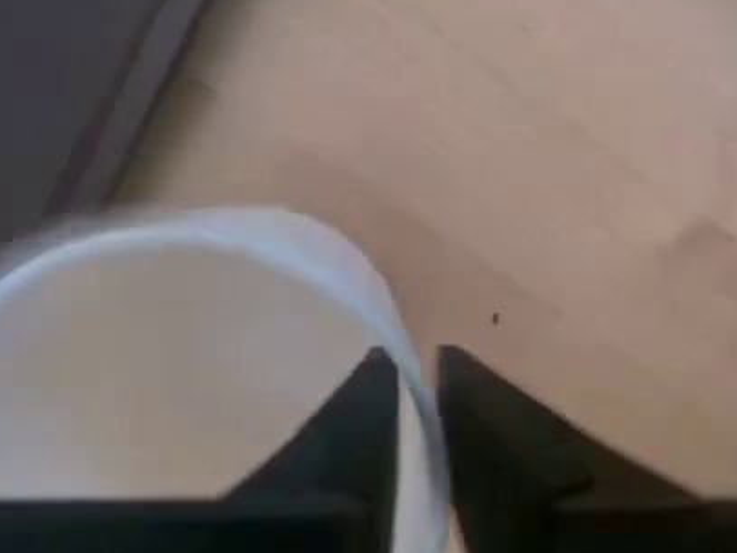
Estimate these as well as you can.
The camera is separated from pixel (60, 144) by 16.7cm.
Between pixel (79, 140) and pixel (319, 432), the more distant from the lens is pixel (79, 140).
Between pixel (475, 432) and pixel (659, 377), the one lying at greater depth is pixel (659, 377).
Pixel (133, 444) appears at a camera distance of 12.2cm.
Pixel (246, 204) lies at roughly 17.3cm from the camera.
